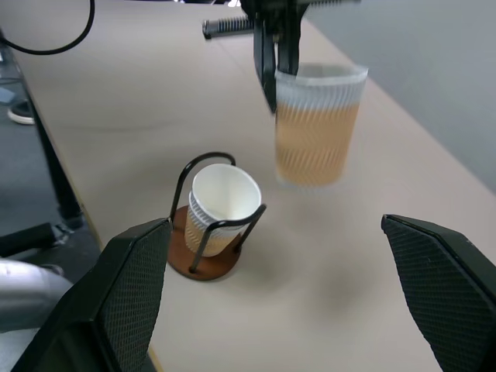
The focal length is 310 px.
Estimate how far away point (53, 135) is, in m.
0.419
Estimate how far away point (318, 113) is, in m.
0.220
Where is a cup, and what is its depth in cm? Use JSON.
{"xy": [319, 98], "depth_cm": 21.3}
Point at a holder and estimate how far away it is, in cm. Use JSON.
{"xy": [190, 263], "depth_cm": 35.1}
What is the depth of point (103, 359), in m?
0.061
